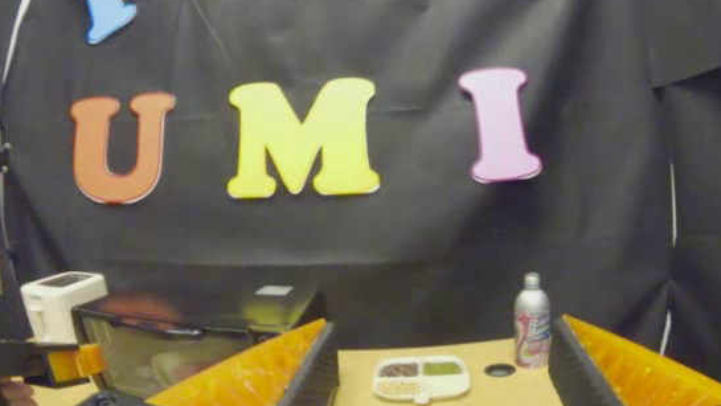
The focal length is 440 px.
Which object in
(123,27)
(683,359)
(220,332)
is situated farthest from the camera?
(123,27)

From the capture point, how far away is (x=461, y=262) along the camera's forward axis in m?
0.927

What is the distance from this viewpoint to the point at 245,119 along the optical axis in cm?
95.5

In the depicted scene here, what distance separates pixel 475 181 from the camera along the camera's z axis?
923 millimetres

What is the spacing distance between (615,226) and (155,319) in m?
0.966

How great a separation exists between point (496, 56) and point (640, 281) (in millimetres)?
736

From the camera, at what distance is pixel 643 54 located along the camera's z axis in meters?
0.858

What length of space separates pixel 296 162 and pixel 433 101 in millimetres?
349

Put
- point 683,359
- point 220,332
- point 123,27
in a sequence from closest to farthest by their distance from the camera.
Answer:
1. point 220,332
2. point 683,359
3. point 123,27

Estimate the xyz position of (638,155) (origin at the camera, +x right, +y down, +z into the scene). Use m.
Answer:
(0.670, -0.120, 0.864)

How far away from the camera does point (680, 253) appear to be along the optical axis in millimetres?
800

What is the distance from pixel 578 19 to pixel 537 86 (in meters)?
0.264

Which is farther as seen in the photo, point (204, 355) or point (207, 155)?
point (207, 155)

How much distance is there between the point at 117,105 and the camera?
0.936 meters

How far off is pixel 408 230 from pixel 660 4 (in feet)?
3.016

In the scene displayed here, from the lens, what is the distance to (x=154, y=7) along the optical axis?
3.085 ft

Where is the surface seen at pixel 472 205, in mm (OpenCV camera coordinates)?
(249, 9, 921)

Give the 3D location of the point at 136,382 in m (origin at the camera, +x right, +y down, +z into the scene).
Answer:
(-0.338, 0.301, 0.502)

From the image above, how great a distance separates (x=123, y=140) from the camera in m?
0.941

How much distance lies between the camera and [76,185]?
0.952 m

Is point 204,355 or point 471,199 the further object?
point 471,199

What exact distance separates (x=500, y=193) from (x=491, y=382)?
0.486 metres
